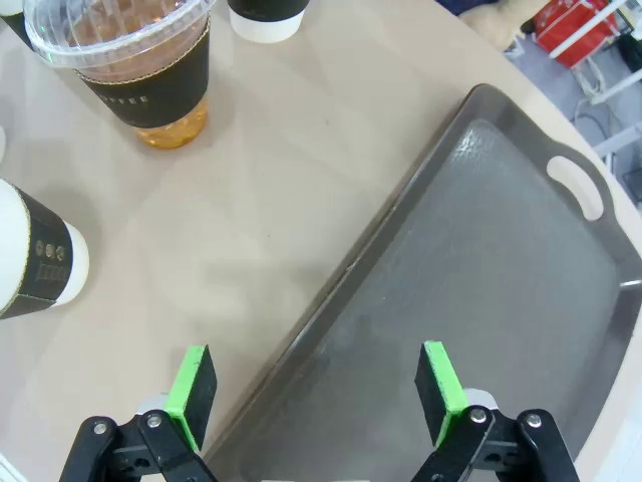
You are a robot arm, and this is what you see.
| measured depth of the point at (x=319, y=85) | 10.5 in |
| further back: the point at (x=580, y=371) or the point at (x=74, y=455) | the point at (x=580, y=371) |
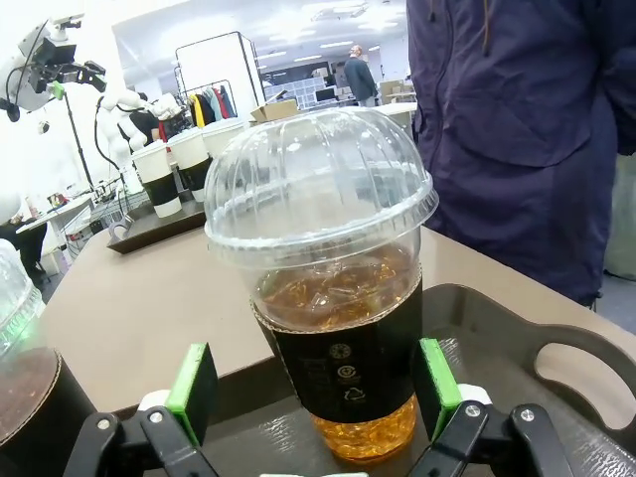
| measured depth of the point at (x=226, y=130) | 30.9 in |
| further back: the point at (x=324, y=464) or the iced coffee at (x=333, y=288) | the point at (x=324, y=464) |
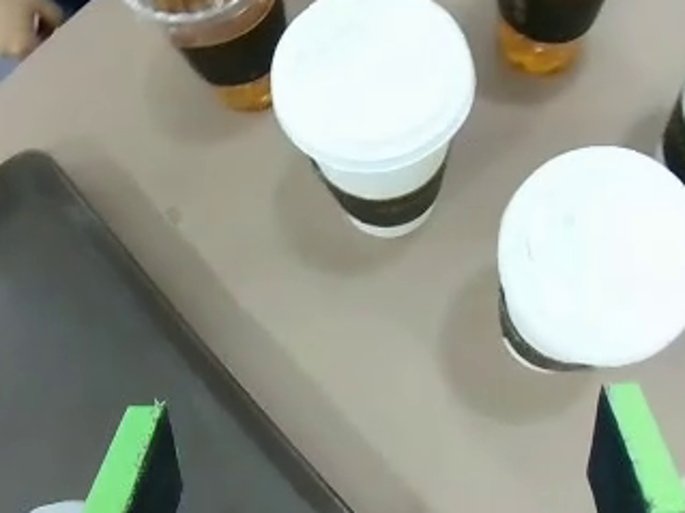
| measured depth of the cups at (x=372, y=97) | 13.0 in |
| further back: the trays at (x=11, y=385) or the point at (x=677, y=230) | the trays at (x=11, y=385) |
